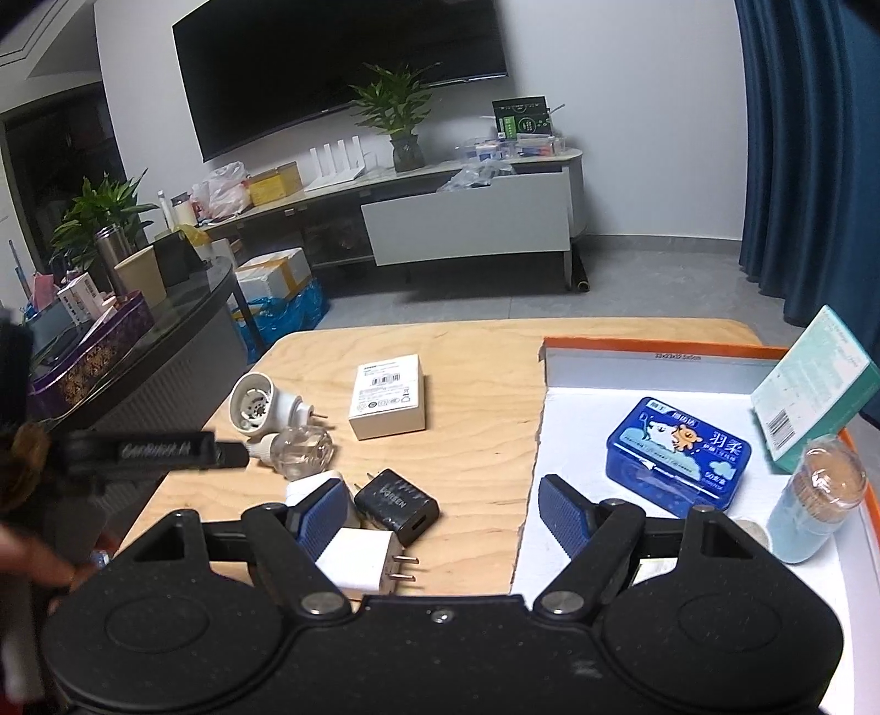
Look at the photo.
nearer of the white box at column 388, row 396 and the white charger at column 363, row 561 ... white charger
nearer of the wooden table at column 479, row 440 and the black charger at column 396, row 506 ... black charger
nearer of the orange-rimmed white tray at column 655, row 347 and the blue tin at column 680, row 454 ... blue tin
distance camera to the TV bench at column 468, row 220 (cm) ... 107.3
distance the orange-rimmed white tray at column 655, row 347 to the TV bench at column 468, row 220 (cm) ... 90.8
